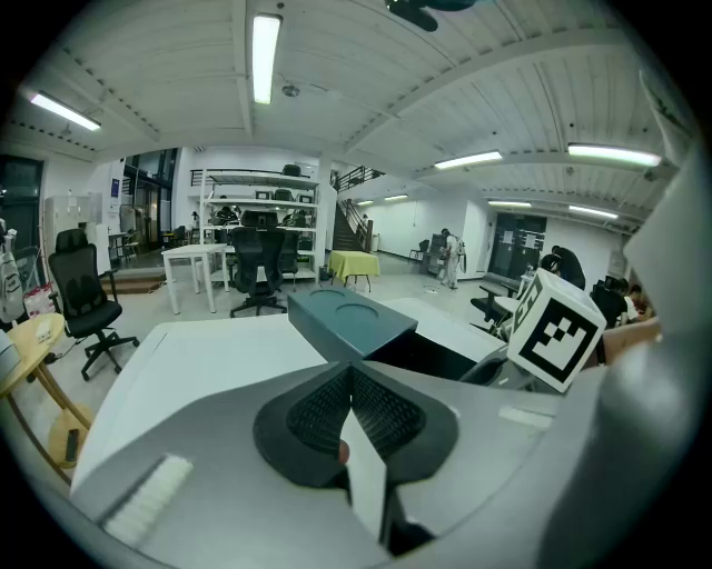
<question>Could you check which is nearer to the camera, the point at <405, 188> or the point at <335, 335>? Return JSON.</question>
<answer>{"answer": "point at <335, 335>"}</answer>
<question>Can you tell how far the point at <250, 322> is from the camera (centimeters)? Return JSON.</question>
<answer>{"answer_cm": 35}</answer>
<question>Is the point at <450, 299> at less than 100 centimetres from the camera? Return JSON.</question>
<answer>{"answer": false}</answer>
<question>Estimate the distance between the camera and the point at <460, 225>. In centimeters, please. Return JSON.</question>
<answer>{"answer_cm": 414}</answer>
